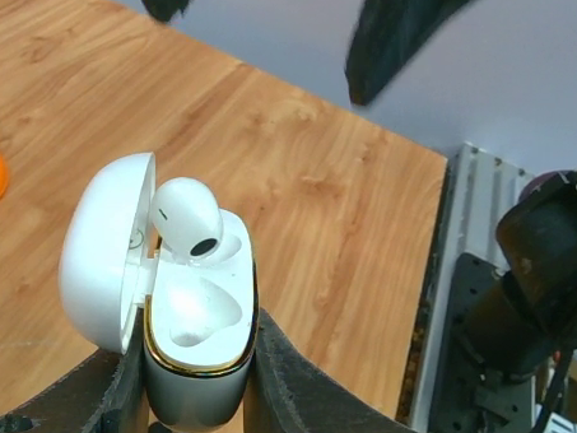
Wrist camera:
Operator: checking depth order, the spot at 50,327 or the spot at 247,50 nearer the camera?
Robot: spot at 50,327
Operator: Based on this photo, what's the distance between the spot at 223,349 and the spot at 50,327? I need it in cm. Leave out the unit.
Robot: 27.1
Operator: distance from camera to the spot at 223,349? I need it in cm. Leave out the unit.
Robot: 10.1
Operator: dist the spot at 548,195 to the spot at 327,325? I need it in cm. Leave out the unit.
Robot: 16.9
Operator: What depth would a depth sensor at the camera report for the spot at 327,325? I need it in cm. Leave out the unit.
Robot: 41.7
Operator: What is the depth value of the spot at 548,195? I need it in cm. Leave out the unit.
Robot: 37.8
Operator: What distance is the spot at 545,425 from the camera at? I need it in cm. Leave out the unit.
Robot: 40.7
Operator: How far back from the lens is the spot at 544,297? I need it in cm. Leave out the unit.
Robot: 36.5
